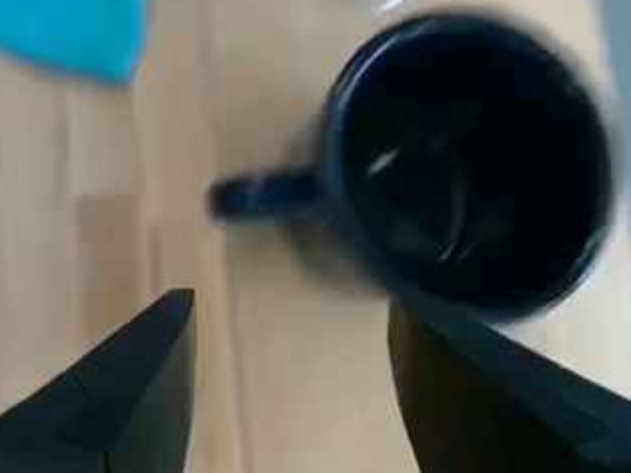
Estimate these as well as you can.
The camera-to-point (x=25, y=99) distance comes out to 40 centimeters.
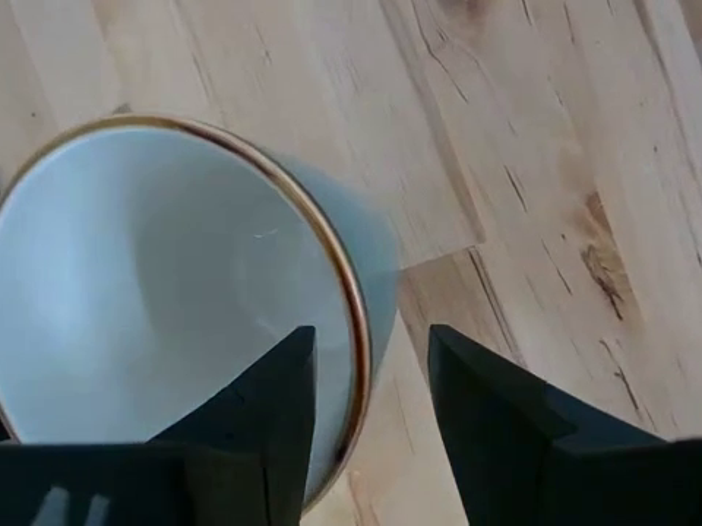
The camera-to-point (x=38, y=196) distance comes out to 10 centimeters.
